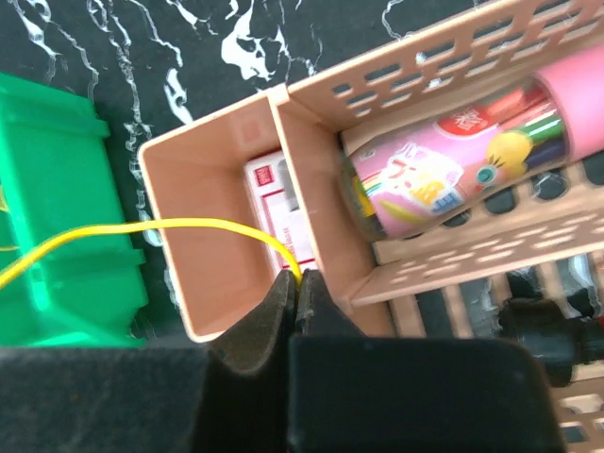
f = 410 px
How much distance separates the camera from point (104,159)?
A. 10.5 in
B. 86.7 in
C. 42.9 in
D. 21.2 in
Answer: A
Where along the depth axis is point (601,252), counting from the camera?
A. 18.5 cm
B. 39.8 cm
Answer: A
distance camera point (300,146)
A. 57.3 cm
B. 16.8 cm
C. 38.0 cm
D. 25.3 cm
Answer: B
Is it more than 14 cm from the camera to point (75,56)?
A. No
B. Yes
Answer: B
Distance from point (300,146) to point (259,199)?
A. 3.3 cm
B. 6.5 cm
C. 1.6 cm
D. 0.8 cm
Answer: B
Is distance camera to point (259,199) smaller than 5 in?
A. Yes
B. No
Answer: B
